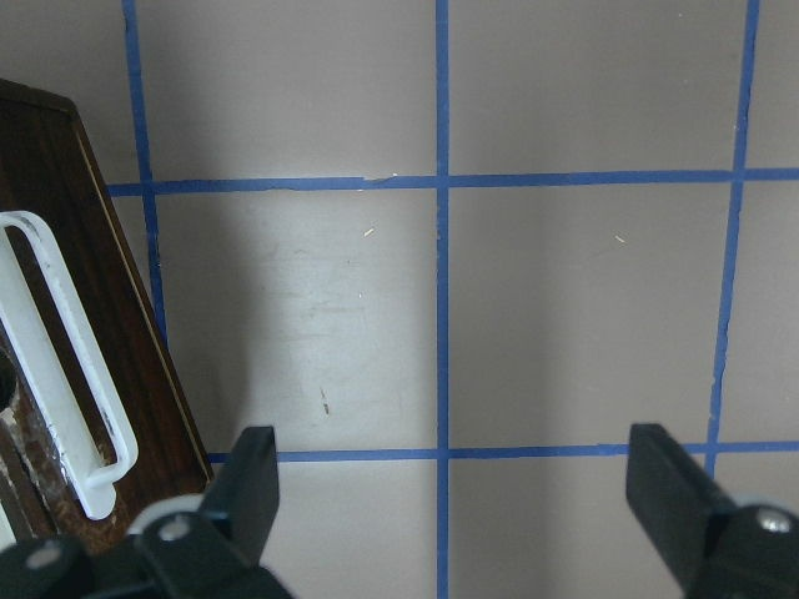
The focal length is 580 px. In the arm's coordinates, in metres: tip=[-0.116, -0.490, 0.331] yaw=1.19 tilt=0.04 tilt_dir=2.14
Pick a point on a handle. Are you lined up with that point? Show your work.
Handle: at (93, 479)
Spot straight below the gripper: (423, 275)
Error right in the picture ~ -0.196 m
Error up in the picture ~ -0.094 m
Picture right, in the arm's axes = (cos(yaw), sin(yaw)) = (cos(1.19), sin(1.19)) = (0.372, 0.928)
Picture up, in the arm's axes = (-sin(yaw), cos(yaw)) = (-0.928, 0.372)
Move = error right * picture right + error up * picture up = -0.196 * (0.372, 0.928) + (-0.094) * (-0.928, 0.372) = (0.014, -0.217) m
Target = tip + move = (-0.116, -0.490) + (0.014, -0.217) = (-0.102, -0.707) m
Distance to move = sqrt(0.014**2 + (-0.217)**2) = 0.217 m
Lined up (within 0.02 m)? 0.217 >= 0.02, so no
